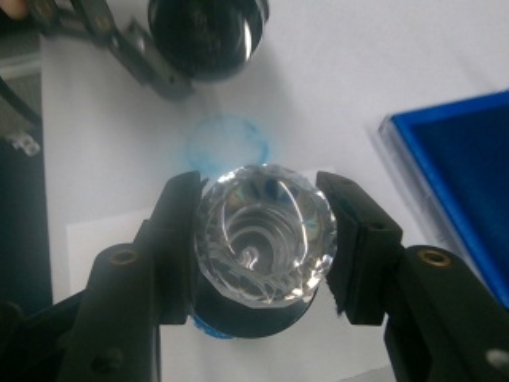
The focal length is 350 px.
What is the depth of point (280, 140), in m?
0.209
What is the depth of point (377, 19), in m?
0.257
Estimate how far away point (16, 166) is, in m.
0.260
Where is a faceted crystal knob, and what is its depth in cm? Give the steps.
Location: (266, 220)
Endpoints: (265, 166), (265, 306)
Size in the image = 306 - 166 = 140 px
Actual size ~ 3.4 cm
Depth = focal length * actual size / size in the image = 350 * 3.4 / 140 = 8.5 cm
